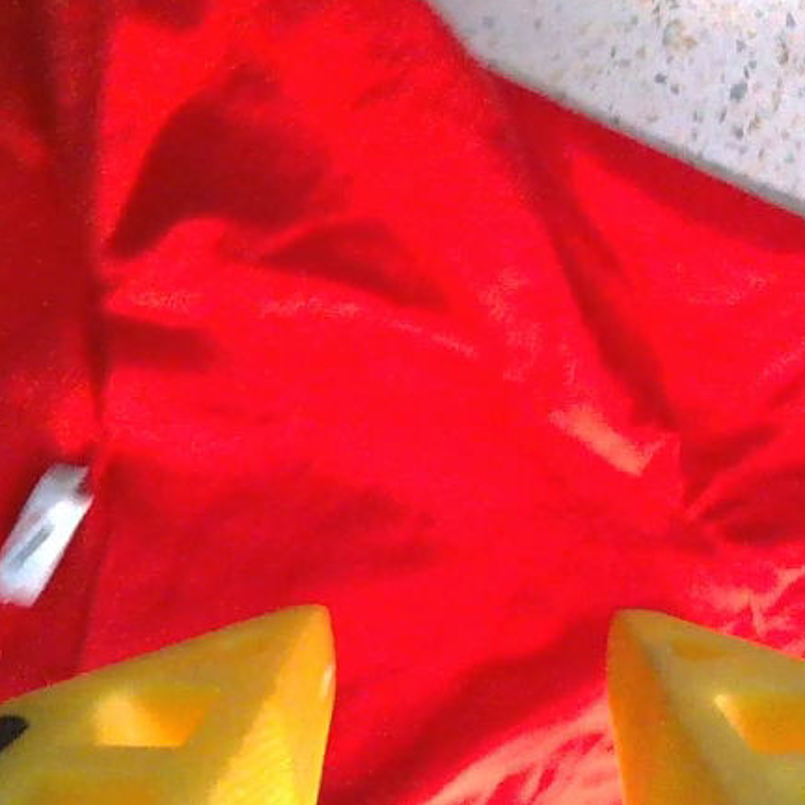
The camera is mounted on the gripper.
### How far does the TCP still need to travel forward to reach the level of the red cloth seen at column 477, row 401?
8.8 centimetres.

